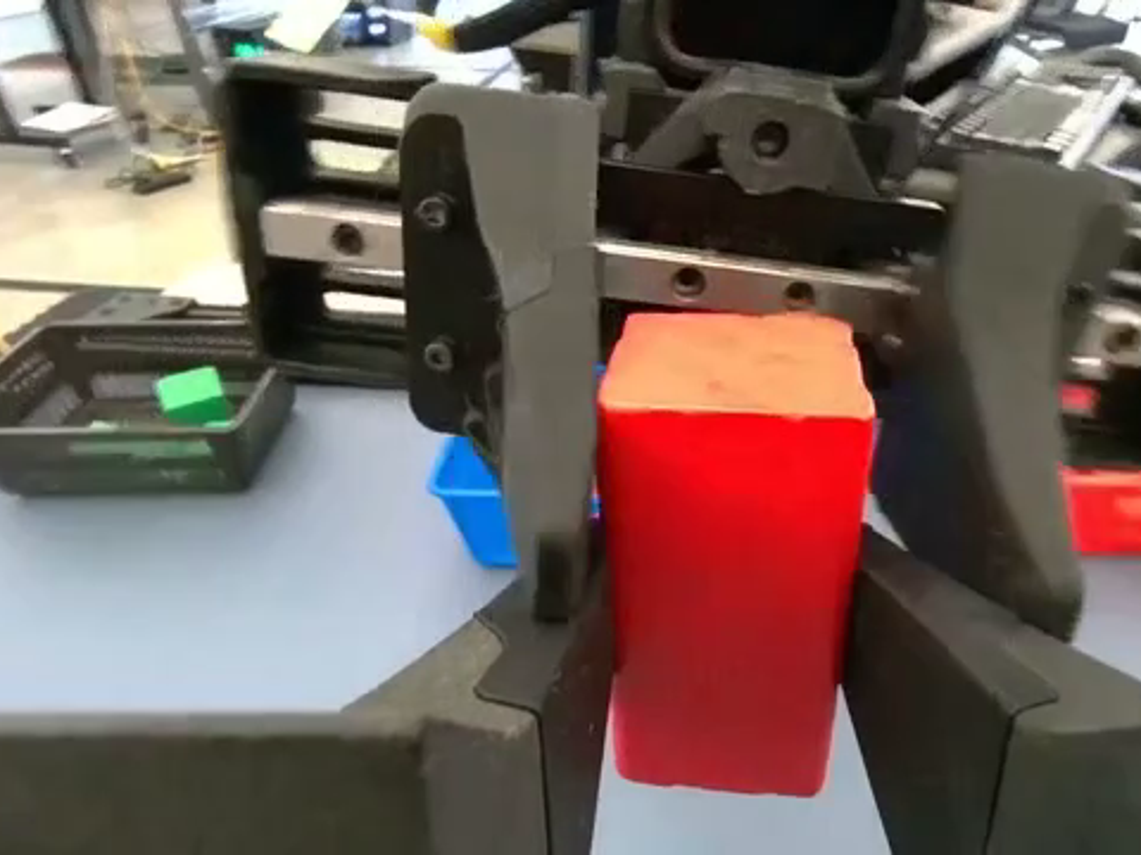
> From this photo, how wide is the red block at pixel (735, 402) in m? Leave out the unit.
0.028
> Depth of the red block at pixel (735, 402) from the viewer in m? Leave out the unit.
0.081
> distance from camera to the green block at pixel (193, 395) in m? Leave out the unit.
0.432
